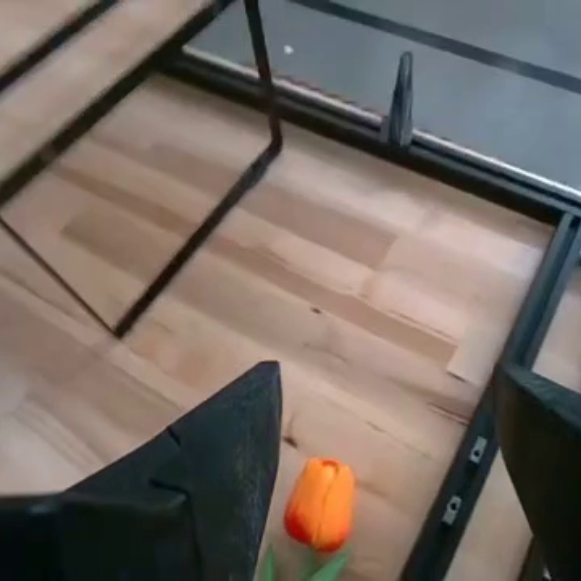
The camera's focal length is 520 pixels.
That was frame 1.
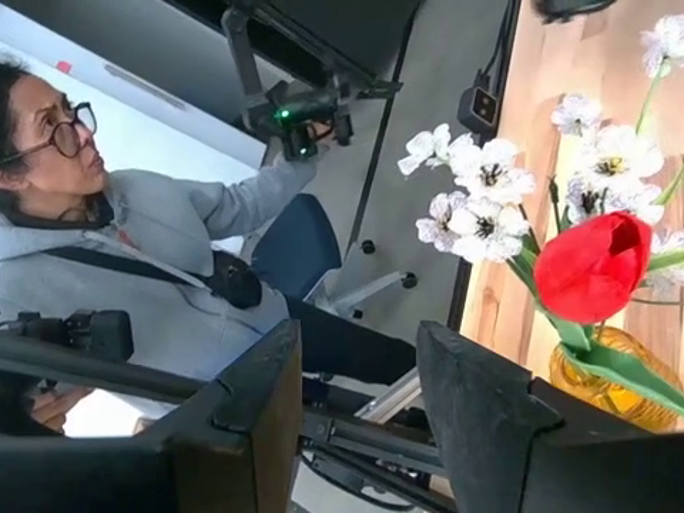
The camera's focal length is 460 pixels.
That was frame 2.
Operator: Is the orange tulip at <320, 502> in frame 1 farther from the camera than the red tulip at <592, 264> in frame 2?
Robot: yes
